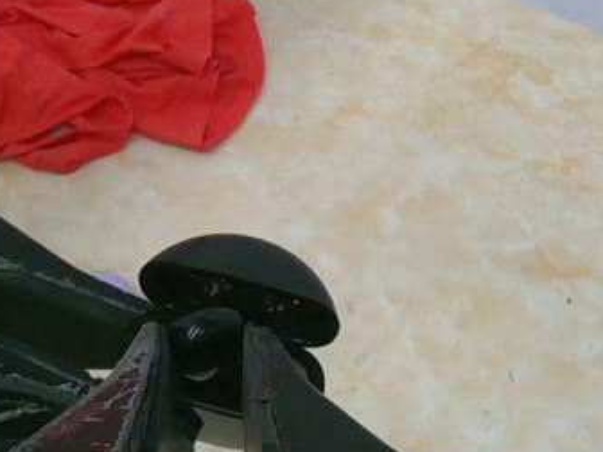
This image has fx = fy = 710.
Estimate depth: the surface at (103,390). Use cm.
10.2 centimetres or so.
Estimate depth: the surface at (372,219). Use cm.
50.9 centimetres or so.
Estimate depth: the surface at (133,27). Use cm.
58.3 centimetres or so.
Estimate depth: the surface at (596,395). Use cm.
43.2 centimetres or so.
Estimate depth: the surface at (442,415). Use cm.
42.2 centimetres or so.
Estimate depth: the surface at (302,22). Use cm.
64.7 centimetres or so.
